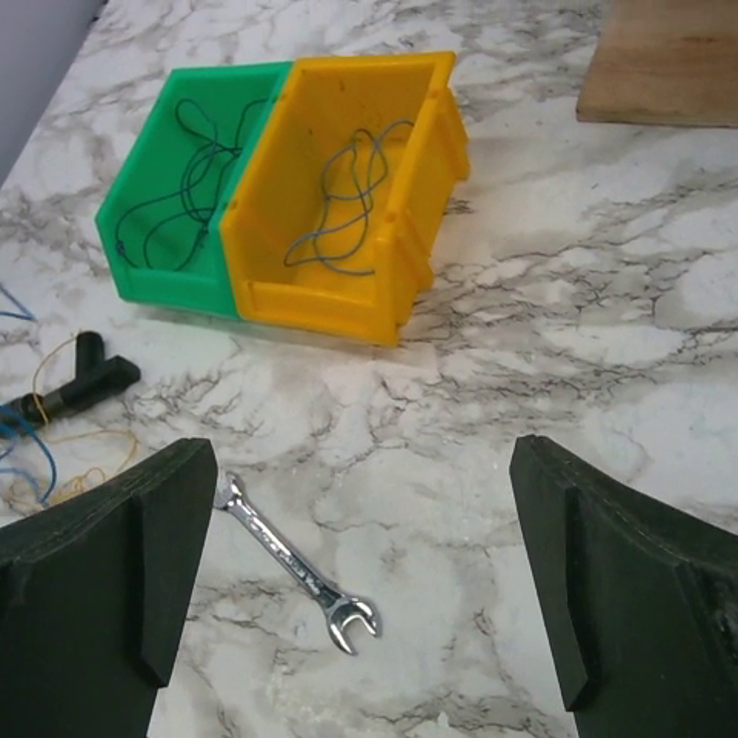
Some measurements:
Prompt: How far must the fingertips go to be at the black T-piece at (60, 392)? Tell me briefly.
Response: Around 39.8 cm, I'd say.

